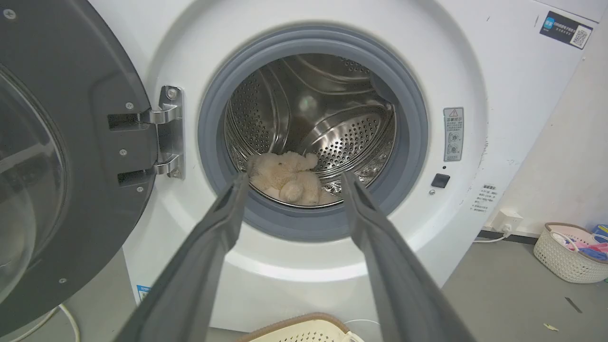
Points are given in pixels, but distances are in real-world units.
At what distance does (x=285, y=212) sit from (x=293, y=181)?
0.313ft

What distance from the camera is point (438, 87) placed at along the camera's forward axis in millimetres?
301

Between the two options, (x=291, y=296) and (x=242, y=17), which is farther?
(x=291, y=296)

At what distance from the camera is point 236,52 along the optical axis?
297mm

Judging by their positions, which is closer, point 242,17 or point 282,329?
point 242,17

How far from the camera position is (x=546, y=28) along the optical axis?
249mm

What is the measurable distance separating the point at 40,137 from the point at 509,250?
1.506 meters

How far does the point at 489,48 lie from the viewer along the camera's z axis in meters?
0.261

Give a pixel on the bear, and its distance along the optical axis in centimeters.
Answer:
(287,175), 55.1 centimeters

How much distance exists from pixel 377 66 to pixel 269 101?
0.436 metres

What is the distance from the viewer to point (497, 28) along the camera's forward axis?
25.2 cm

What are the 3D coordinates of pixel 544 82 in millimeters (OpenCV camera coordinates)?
(310, -106, 274)

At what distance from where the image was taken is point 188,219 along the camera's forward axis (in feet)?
1.319

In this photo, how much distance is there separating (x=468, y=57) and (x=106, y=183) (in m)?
0.468

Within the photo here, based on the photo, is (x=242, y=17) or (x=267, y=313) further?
(x=267, y=313)

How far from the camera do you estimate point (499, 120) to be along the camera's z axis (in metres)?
0.297

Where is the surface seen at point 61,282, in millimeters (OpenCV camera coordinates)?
(-313, 155, 288)

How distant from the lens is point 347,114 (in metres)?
0.723
